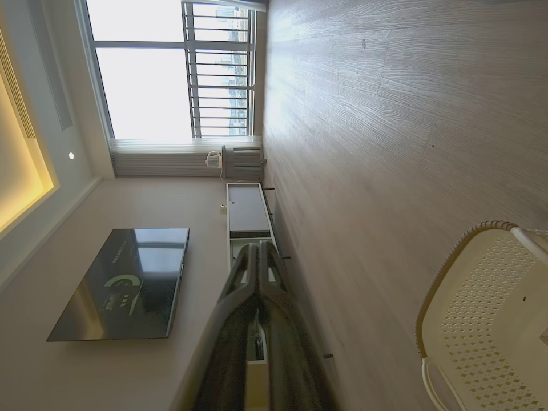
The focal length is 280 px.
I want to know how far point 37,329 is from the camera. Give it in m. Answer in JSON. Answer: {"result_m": 1.88}
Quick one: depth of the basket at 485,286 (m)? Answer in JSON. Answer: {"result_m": 0.44}
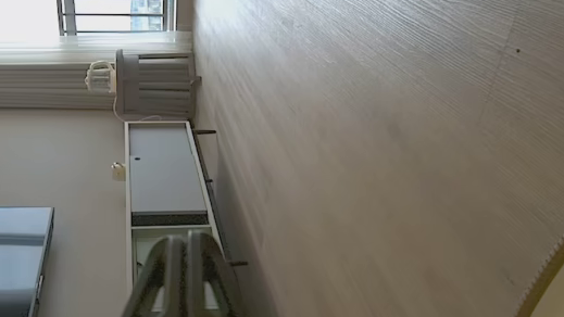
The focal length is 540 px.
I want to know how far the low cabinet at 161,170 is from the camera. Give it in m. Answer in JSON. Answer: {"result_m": 2.36}
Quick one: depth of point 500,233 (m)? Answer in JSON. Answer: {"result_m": 0.77}
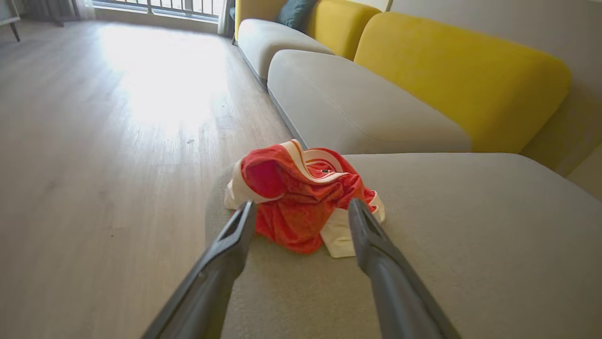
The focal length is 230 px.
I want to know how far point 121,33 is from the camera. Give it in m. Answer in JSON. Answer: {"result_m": 2.25}
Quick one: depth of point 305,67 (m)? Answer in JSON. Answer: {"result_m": 1.15}
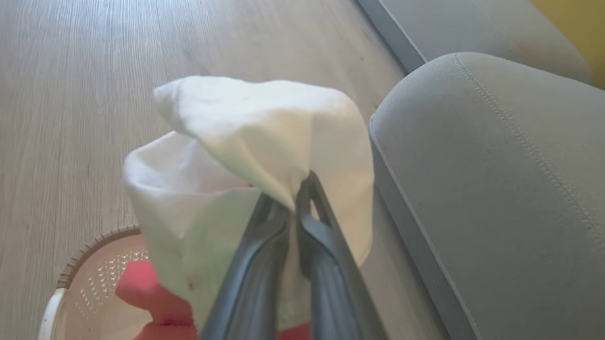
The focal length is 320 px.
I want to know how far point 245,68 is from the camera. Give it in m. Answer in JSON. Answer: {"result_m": 0.81}
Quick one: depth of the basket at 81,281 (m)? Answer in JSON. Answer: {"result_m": 0.32}
